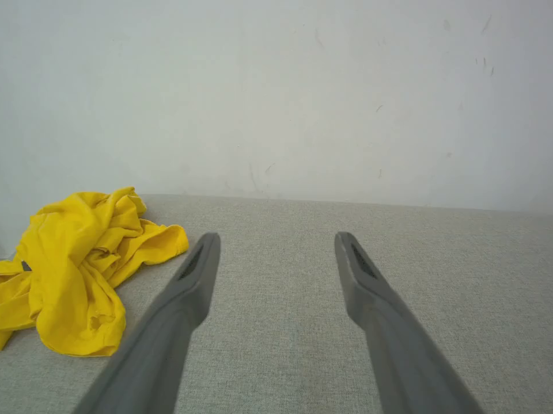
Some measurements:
Find the distance between point (223, 120) and the camera. Tell me briefly.
Close to 539 millimeters.

Point (450, 31) vs point (143, 274): how much deeper into the scene is the first? Tell me briefly.
115 millimeters behind.

Tell me the distance from the viewpoint to point (484, 27). Tell me briefly.
409 millimeters from the camera.

how far is point (143, 274) from point (484, 27) in real life
Tell me briefly.
The distance is about 591 millimeters.

please estimate depth for point (274, 143)
Tell me briefly.
Maybe 555 millimeters.

Where along the depth axis is point (297, 106), counting from the camera? Tell me briefly.
Maybe 510 millimeters.

At what distance from the camera does point (88, 51) appear? Tell me briefly.
It's 486 millimeters away.

